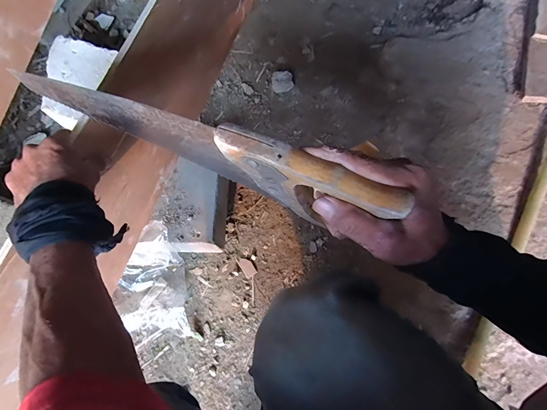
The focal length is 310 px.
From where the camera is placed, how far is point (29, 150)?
0.33 meters

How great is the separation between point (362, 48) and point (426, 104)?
214mm

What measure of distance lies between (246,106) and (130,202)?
39.9cm

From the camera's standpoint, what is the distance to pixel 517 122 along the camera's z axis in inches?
27.24

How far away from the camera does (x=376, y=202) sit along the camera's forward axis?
0.25 metres

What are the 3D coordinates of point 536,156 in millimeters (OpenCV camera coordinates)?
(515, -95, 684)

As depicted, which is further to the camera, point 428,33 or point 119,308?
point 428,33

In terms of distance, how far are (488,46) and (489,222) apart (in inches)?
15.74

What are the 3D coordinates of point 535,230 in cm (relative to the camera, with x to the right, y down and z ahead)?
(48.5, 4.8, 64.6)

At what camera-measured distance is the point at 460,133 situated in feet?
2.22

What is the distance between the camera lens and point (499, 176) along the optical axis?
665 mm

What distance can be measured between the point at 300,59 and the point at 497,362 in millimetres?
757

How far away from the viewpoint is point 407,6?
0.85 metres

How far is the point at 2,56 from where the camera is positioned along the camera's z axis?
60.8 centimetres

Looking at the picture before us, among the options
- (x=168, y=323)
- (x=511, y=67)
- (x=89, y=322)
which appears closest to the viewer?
(x=89, y=322)

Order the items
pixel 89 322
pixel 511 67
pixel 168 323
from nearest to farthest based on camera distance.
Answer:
pixel 89 322 → pixel 168 323 → pixel 511 67

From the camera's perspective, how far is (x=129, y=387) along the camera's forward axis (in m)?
0.23

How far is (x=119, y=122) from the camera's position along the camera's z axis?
14.05 inches

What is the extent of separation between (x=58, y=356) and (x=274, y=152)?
222 millimetres

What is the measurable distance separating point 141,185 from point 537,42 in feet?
2.84

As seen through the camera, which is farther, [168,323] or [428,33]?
[428,33]

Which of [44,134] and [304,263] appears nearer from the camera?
[304,263]

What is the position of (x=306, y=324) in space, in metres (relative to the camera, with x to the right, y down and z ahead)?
(0.022, 0.086, 0.229)
